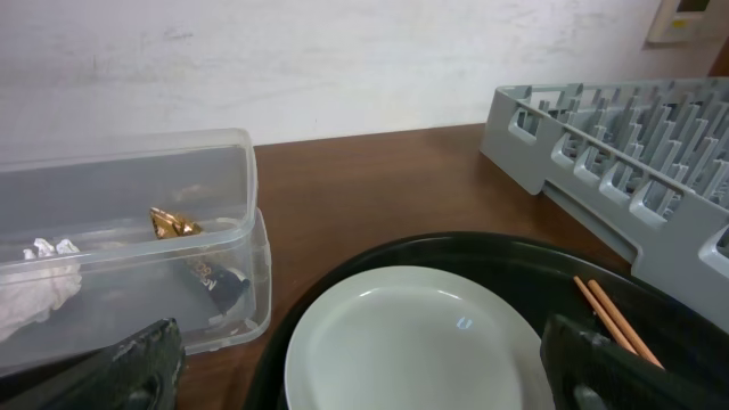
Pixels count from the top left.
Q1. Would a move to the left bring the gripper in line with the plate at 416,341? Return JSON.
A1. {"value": false}

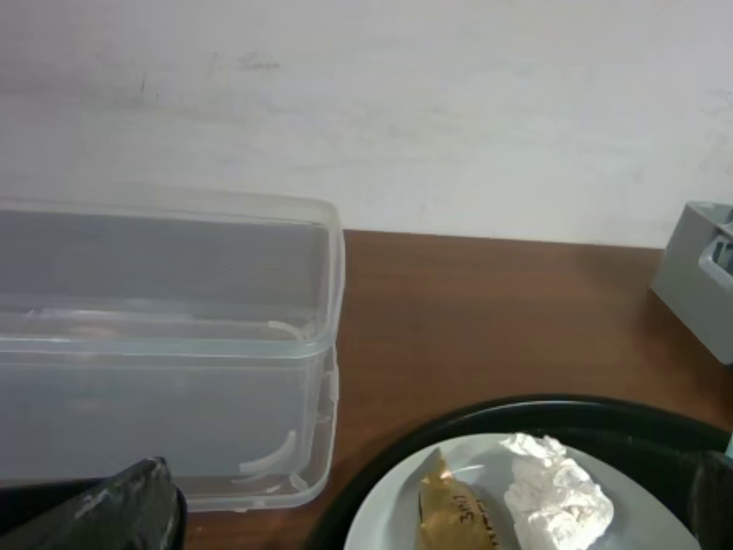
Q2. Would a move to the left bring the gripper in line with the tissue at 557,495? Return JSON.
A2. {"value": false}

